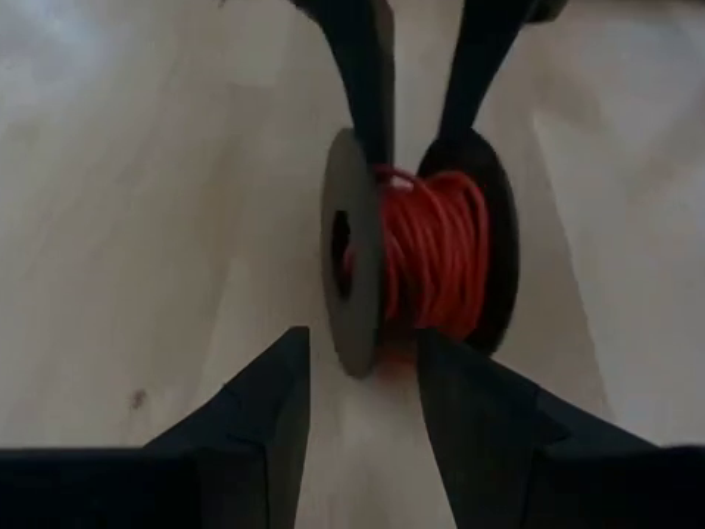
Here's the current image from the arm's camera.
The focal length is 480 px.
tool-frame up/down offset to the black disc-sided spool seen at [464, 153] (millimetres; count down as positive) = -40
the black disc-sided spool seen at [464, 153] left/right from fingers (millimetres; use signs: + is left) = -30
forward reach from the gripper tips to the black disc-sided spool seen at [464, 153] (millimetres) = 41
